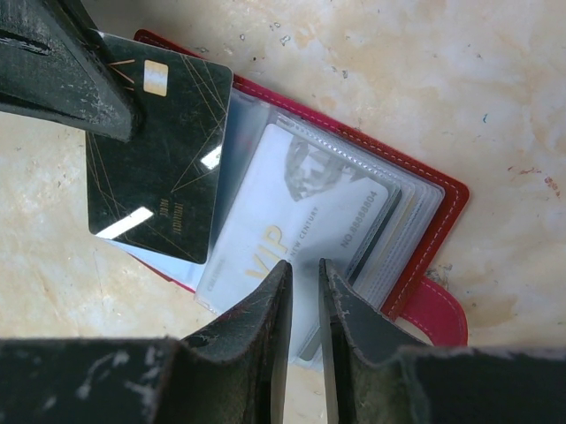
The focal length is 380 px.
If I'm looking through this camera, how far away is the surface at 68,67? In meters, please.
around 0.135 m
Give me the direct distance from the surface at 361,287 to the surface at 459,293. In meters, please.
around 0.042 m
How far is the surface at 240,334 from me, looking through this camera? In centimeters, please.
around 7.9 cm
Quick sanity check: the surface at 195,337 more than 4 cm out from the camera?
yes
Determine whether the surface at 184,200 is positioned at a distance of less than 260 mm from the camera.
yes
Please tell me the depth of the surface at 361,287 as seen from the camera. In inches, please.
around 5.8 in
